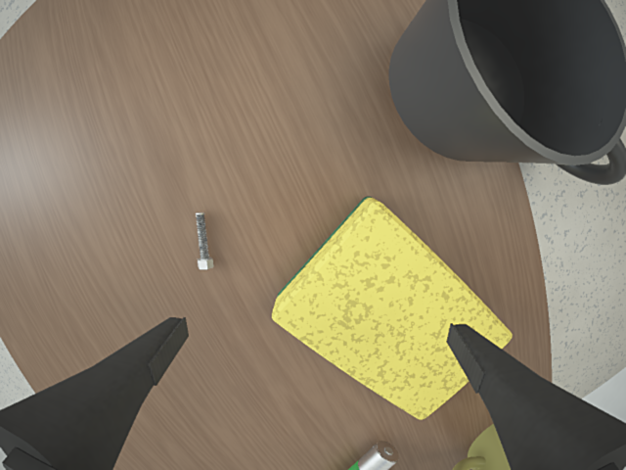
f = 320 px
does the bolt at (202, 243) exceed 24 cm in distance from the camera No.
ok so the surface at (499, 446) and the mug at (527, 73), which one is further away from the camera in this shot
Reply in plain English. The surface at (499, 446), it's more distant.
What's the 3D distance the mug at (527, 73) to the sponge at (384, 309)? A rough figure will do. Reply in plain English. ~15 cm
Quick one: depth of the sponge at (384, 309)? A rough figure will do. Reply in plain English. Estimated at 15 cm.
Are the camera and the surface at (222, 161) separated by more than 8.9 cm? Yes.
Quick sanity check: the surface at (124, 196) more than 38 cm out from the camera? No.
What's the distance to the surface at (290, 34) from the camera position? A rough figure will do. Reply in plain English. The surface at (290, 34) sits about 14 cm away.
